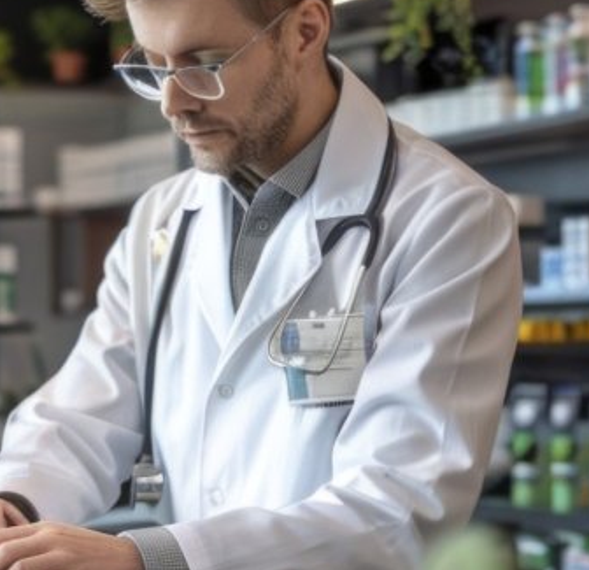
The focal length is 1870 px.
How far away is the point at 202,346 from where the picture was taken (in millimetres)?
2529

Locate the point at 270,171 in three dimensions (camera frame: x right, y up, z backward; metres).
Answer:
(-0.03, 0.15, -2.48)

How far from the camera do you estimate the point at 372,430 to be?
87.0 inches

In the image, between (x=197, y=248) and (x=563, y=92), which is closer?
(x=197, y=248)

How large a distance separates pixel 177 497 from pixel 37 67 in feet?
24.1

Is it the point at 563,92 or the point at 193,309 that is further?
the point at 563,92

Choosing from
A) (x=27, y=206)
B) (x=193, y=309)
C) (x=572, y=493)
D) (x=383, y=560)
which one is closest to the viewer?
(x=383, y=560)

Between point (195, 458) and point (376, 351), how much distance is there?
36 cm

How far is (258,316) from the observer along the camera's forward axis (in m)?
2.41

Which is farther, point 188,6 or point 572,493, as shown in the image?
point 572,493

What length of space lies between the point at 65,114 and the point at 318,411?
744 cm

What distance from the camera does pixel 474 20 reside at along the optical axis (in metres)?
5.54

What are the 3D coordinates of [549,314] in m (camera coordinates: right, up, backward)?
(0.71, -0.08, -5.29)

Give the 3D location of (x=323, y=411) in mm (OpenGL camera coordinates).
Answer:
(36, -158, -2336)

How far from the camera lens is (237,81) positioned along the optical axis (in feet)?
7.76

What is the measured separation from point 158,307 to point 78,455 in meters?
0.24

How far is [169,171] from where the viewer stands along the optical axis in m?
8.25

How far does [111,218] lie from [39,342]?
0.77 meters

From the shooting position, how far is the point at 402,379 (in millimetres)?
2204

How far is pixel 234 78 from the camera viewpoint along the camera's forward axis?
2361 mm

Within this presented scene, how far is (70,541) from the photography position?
77.5 inches

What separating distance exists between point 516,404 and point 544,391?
11cm

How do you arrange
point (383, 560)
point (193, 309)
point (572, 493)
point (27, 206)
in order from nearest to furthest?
point (383, 560) < point (193, 309) < point (572, 493) < point (27, 206)
